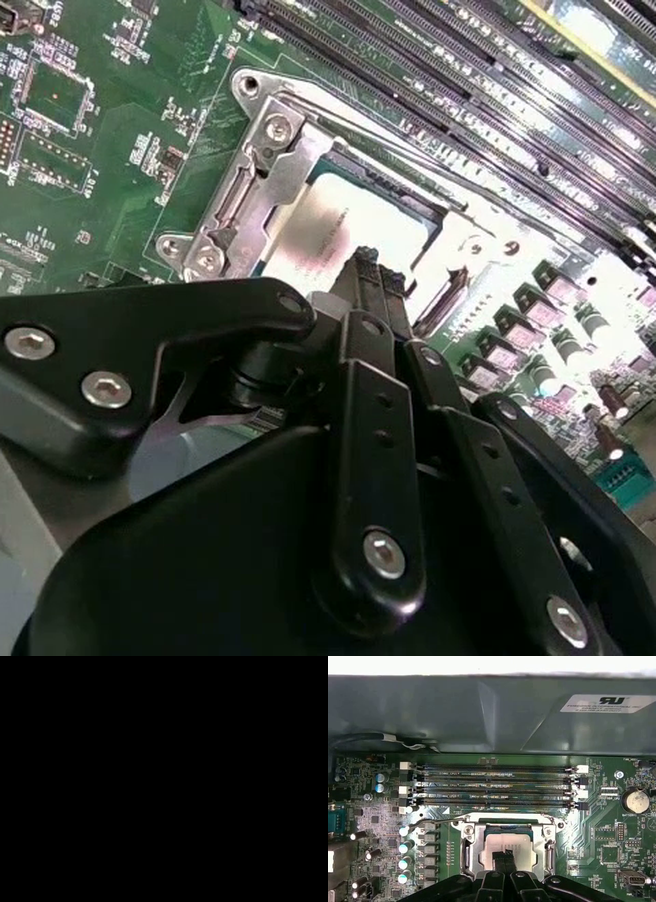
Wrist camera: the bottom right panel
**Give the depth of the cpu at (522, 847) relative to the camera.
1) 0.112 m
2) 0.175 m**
2)

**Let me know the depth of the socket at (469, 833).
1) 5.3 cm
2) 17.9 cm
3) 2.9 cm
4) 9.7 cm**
2)

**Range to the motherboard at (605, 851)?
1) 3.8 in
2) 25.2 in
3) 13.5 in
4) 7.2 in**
4)

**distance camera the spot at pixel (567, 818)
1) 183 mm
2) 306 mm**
1)

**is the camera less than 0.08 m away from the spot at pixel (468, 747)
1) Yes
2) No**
2)

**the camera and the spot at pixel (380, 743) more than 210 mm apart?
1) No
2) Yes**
1)

